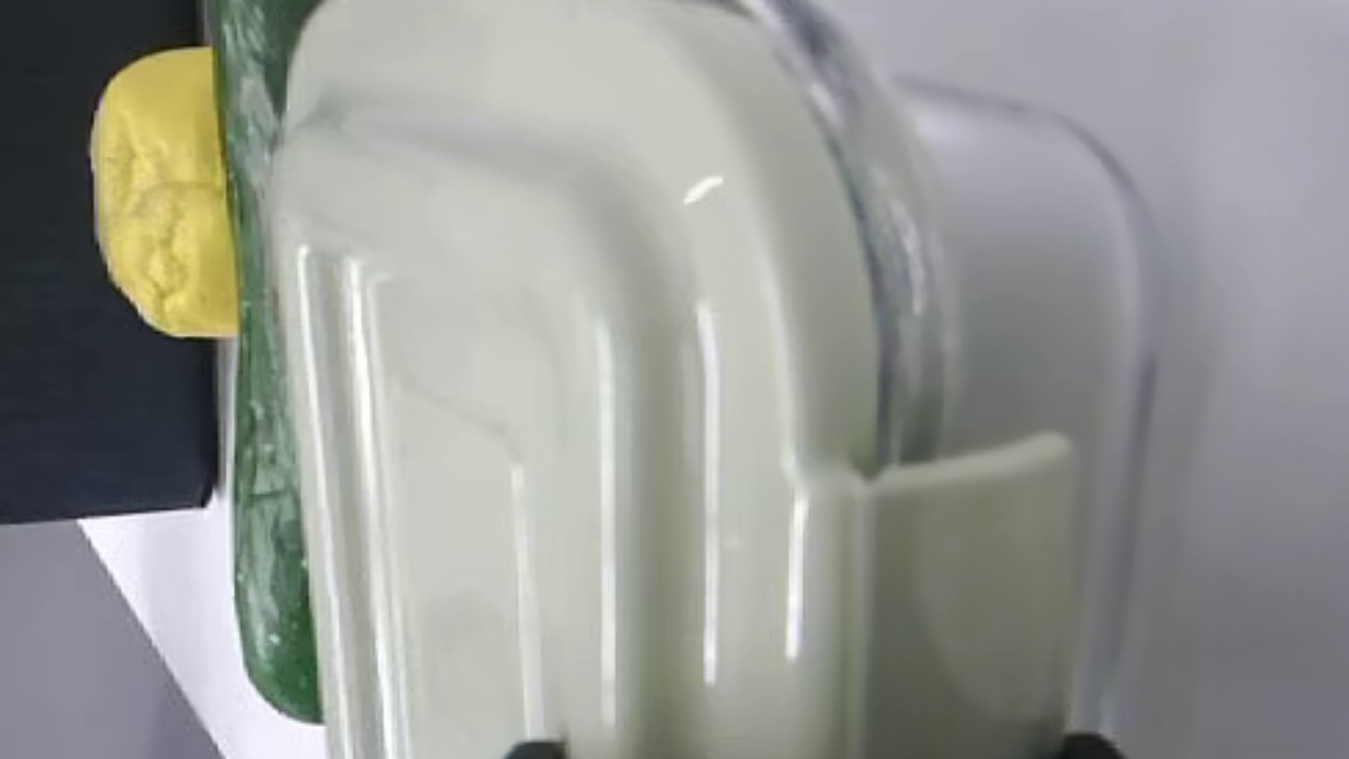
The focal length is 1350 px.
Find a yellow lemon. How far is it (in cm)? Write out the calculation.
Position in the image: (164, 230)
Opposite edges: (145, 59), (177, 336)
Span in pixels = √((177 - 145)² + (336 - 59)²) = 279 px
Actual span ≈ 5.8 cm
Depth = focal length × actual span / span in pixels = 1350 × 5.8 / 279 = 28.1 cm
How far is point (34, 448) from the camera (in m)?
0.38
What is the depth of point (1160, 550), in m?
0.14
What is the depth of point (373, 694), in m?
0.15
